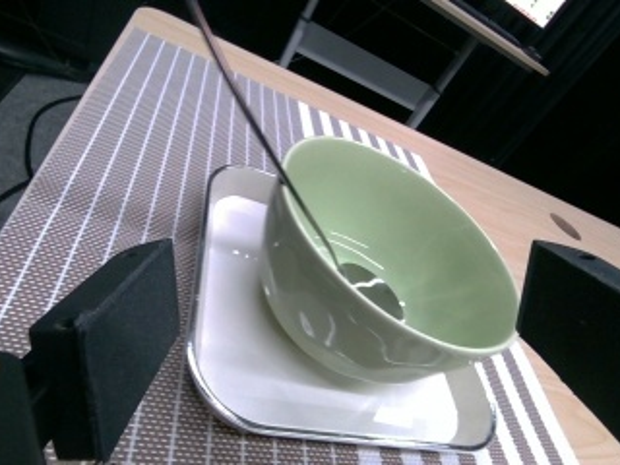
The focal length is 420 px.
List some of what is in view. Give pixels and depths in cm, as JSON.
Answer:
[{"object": "white square plate", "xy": [241, 357], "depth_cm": 17.7}, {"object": "green bowl", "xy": [392, 266], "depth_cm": 24.2}]

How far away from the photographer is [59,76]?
1.387 metres

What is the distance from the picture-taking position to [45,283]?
0.162 meters

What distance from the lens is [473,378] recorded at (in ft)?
0.708

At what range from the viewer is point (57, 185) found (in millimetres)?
197

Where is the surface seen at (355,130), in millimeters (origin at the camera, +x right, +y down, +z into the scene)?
(46, -102, 421)

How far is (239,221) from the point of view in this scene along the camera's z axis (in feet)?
0.771

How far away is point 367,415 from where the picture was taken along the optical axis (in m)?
0.187

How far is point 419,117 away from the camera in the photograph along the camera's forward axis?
2128 mm

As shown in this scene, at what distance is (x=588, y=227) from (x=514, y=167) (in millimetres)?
1152

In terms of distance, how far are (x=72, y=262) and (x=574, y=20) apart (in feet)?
8.889

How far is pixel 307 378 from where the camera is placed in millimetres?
186

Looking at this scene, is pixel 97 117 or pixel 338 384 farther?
pixel 97 117

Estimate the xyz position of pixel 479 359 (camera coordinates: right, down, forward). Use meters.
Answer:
(0.062, 0.046, 0.153)

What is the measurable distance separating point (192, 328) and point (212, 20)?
7.581ft

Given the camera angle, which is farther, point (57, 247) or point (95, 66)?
point (95, 66)

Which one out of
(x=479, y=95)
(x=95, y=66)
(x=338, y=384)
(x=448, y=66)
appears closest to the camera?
(x=338, y=384)

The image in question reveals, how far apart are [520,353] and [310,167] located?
0.650ft
